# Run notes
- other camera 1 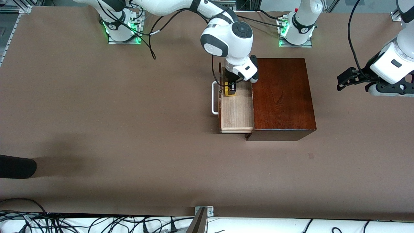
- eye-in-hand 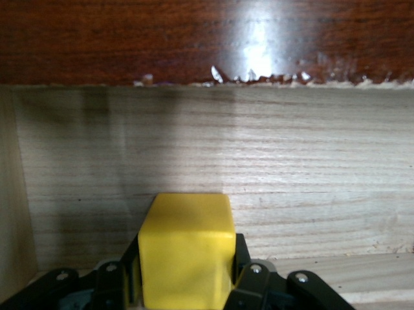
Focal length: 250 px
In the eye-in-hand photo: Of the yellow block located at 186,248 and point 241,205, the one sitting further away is point 241,205.
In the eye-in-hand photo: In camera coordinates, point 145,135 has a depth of 16.1 cm.
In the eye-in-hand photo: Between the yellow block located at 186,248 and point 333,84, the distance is 10.1 cm.
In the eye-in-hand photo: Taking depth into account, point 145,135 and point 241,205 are 8.2 cm apart.
